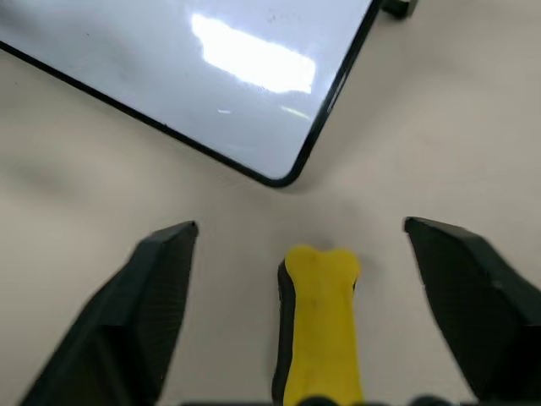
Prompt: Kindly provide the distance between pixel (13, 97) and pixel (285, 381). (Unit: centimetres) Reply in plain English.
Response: Close to 22.9 cm.

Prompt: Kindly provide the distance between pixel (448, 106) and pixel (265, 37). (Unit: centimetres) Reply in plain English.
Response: Close to 10.9 cm.

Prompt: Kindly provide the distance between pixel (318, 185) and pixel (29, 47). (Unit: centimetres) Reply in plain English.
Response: Close to 19.5 cm.

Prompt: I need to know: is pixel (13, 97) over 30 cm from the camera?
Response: no

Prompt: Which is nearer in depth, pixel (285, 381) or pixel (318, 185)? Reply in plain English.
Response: The nearer one is pixel (285, 381).

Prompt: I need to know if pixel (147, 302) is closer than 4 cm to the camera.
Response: no

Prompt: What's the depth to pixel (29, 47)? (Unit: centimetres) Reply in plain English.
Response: Somewhere near 20.2 cm.

